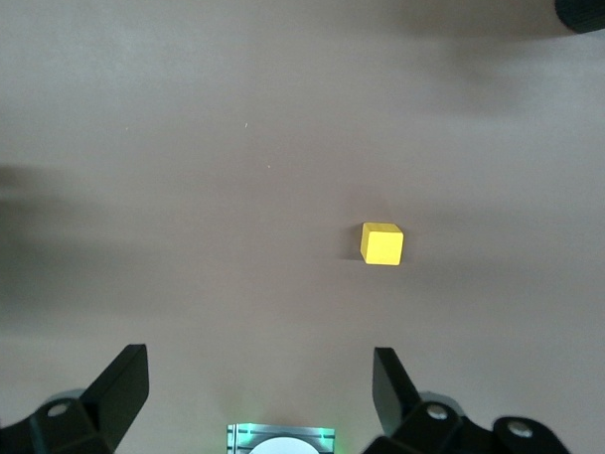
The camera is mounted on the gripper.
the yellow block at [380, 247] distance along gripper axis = 38.3 cm
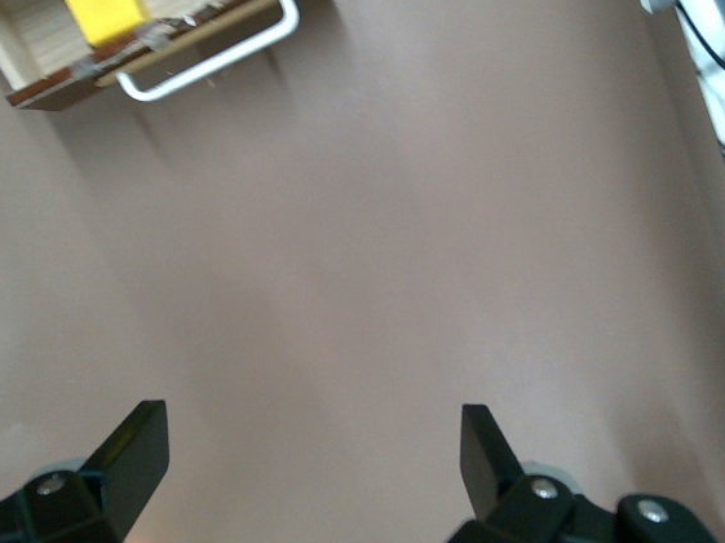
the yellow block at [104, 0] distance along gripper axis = 27.9 cm
